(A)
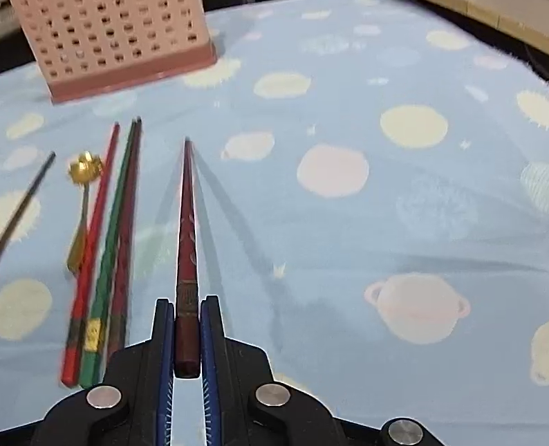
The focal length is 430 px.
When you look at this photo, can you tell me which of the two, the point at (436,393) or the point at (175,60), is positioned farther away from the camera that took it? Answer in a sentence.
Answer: That would be the point at (175,60).
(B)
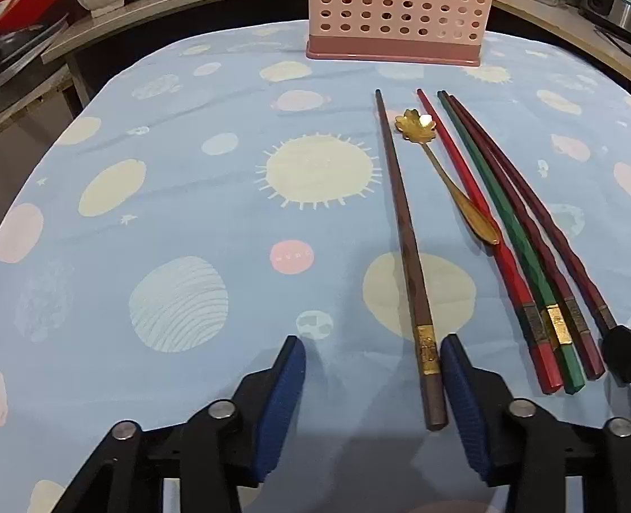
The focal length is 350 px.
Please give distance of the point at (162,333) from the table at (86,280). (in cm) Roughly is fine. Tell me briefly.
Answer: Straight line: 6cm.
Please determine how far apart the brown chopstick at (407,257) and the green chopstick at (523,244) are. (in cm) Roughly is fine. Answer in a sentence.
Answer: I get 6cm.
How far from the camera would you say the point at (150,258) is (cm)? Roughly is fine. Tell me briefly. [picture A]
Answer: Around 24cm.
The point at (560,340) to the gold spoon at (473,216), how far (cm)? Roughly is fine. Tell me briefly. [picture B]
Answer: About 8cm.
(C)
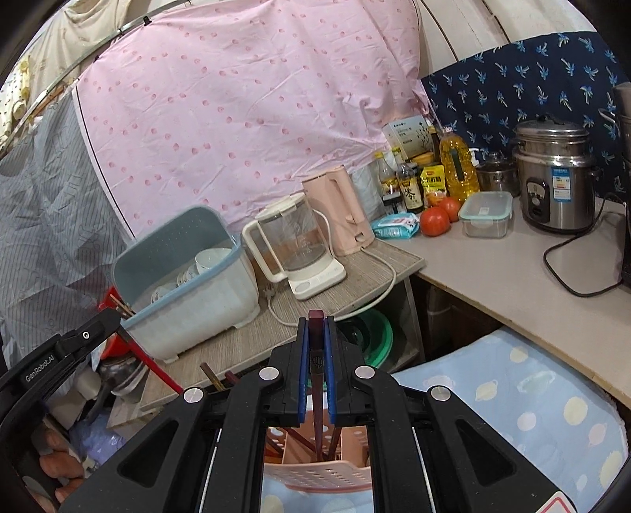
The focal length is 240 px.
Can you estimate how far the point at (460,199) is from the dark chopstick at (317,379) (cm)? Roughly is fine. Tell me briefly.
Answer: About 75cm.
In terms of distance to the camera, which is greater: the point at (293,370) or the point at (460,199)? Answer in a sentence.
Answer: The point at (460,199) is farther.
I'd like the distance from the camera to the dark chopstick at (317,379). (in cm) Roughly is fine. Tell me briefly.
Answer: 11cm from the camera.
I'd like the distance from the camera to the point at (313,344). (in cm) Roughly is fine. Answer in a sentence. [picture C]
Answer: I'd say 11cm.
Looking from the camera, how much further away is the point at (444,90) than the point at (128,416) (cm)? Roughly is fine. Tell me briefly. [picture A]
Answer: 26cm farther.
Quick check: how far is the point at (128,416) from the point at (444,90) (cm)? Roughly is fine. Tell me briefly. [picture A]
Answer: approx 34cm
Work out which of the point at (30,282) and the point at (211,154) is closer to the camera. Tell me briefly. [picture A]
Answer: The point at (30,282), by the look of it.
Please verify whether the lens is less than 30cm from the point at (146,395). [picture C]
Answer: no
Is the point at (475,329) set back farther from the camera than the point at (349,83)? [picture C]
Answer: no
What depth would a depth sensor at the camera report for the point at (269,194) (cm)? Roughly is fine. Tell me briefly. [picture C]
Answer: About 75cm from the camera.
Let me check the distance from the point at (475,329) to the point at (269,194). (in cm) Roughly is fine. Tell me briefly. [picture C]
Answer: Close to 74cm.
